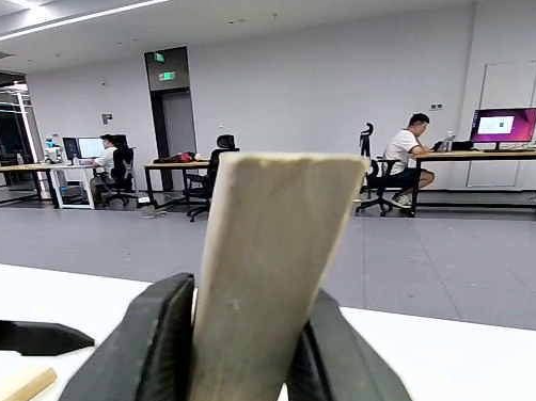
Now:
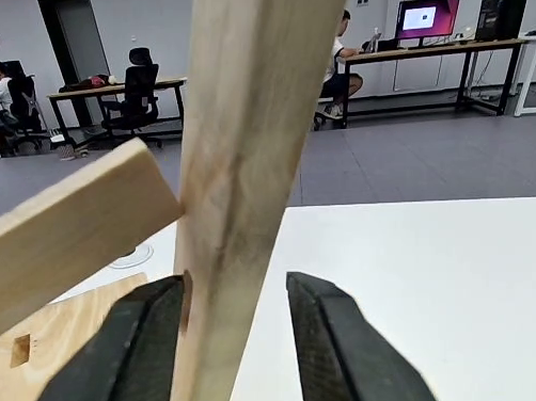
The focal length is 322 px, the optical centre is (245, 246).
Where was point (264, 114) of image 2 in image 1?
moved
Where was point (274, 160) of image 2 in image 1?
moved
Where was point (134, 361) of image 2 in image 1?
on the gripper
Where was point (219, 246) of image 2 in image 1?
moved
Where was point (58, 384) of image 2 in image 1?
on the gripper
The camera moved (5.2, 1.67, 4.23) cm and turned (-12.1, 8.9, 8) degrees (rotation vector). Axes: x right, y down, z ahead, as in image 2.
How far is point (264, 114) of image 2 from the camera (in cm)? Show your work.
In image 1: it moved, so can't triangulate
Depth by eye ≈ 7.1 cm
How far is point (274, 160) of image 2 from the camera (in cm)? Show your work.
In image 1: it moved, so can't triangulate
Depth by eye ≈ 7.7 cm
